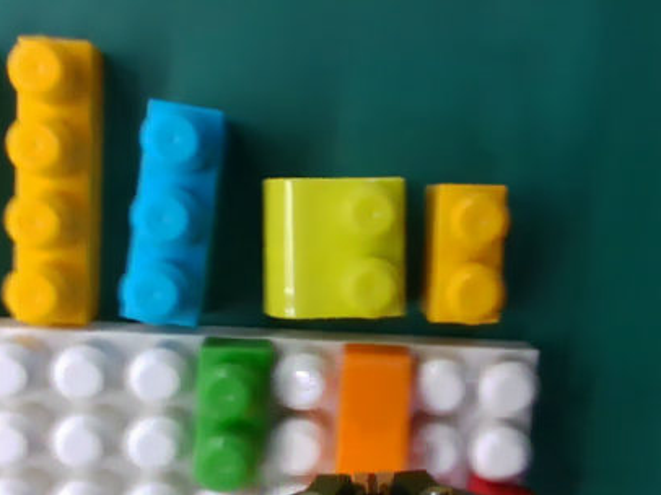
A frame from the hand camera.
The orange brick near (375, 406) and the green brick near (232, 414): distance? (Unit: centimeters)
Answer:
6.3 cm
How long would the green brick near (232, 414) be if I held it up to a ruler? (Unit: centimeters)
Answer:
6.6 cm
